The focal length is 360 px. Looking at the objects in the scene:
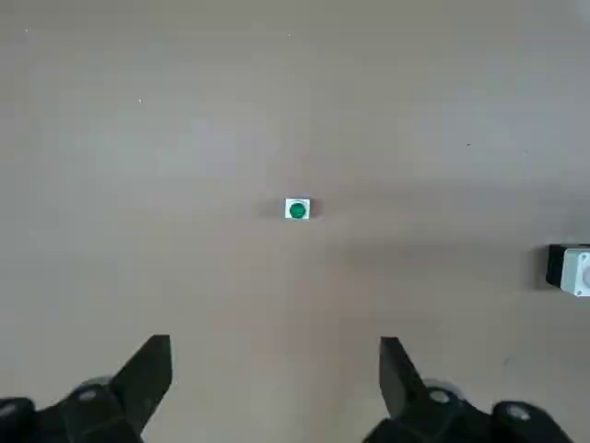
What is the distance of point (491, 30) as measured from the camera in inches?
21.76

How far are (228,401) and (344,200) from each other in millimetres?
422

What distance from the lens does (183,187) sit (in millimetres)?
592

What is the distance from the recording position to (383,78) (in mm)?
564

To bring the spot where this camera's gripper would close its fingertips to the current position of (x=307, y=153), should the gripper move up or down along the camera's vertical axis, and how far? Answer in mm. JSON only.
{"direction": "up", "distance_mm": 169}

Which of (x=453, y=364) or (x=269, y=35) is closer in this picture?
(x=269, y=35)

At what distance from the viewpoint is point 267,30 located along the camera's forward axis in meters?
0.552

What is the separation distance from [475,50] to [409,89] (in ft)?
0.383

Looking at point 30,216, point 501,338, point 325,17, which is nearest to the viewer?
point 325,17

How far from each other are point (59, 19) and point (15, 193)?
28.7 cm

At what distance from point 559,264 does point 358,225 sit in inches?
13.34

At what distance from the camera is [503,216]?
1.972 feet

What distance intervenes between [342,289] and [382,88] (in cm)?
33.8

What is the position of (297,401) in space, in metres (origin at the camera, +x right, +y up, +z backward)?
(0.001, -0.323, -0.656)

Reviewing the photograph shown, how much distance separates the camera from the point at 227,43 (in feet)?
1.821

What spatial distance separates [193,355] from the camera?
0.640 meters

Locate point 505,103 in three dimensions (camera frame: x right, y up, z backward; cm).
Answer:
(33.7, 19.8, -57.1)

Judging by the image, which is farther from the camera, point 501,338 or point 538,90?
point 501,338

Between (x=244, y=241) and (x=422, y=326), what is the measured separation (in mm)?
347

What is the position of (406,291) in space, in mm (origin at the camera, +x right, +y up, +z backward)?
(191, -112, -622)

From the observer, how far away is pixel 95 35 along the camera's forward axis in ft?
1.813

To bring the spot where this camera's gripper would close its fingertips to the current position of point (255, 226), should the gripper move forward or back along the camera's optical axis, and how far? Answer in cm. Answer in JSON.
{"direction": "forward", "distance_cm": 44.7}

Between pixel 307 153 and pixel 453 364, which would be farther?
pixel 453 364

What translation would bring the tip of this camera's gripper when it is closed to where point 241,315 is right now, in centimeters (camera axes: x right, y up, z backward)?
(-8.7, -10.5, -47.2)

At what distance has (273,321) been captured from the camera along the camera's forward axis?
63.0 centimetres

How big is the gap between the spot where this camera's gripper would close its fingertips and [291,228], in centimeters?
45.0

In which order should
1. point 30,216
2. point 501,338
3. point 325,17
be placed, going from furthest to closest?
point 501,338, point 30,216, point 325,17
